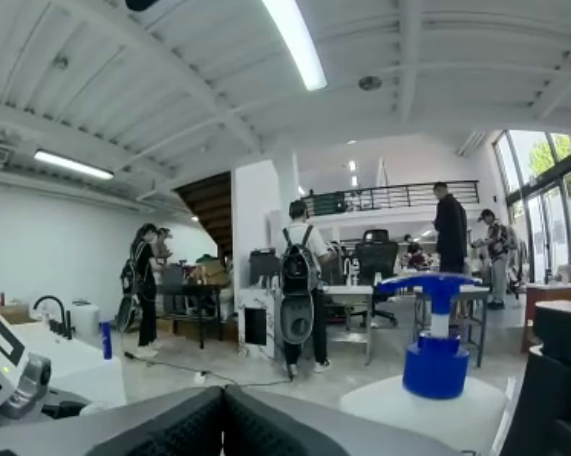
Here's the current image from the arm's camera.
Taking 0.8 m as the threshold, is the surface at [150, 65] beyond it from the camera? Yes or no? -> Yes.
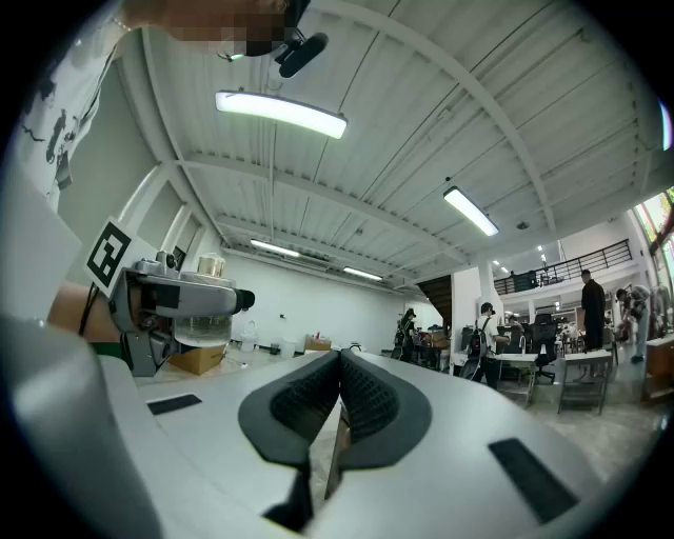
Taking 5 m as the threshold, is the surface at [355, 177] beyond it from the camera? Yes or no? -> No.
